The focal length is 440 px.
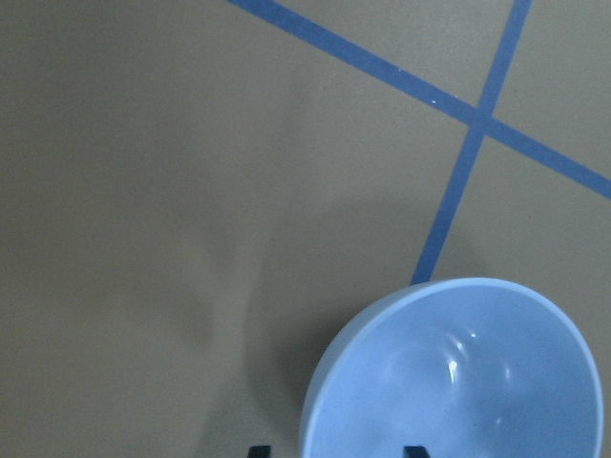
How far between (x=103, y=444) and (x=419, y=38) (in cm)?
24.4

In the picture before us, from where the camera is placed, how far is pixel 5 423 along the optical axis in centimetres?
18.8

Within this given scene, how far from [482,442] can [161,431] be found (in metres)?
0.158

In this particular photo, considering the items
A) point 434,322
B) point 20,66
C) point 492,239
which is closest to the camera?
point 20,66

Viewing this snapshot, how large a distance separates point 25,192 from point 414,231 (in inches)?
7.06

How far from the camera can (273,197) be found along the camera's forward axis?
209 mm

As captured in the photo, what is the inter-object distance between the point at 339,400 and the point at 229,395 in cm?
5.2

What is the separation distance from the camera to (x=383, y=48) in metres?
0.218

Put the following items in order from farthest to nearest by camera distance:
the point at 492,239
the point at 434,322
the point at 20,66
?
the point at 492,239 > the point at 434,322 > the point at 20,66

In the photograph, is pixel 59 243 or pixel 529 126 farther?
pixel 529 126

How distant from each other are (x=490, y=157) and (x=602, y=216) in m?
0.082

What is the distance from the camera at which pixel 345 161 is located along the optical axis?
217 mm

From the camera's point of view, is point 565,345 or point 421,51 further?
point 421,51

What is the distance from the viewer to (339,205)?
0.217m

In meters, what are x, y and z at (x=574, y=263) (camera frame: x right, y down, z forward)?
(0.153, 0.019, 0.252)

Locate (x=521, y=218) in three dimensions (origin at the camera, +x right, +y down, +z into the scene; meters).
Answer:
(0.118, -0.006, 0.242)

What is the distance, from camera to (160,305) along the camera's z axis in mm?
200

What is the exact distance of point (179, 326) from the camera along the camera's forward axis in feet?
0.666

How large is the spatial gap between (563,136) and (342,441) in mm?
200

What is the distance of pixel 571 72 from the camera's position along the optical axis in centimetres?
24.4

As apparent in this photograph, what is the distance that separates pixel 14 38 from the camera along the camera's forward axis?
18.1cm

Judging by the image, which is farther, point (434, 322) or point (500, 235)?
point (500, 235)

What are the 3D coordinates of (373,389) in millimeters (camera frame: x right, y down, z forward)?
(33, 78, 217)
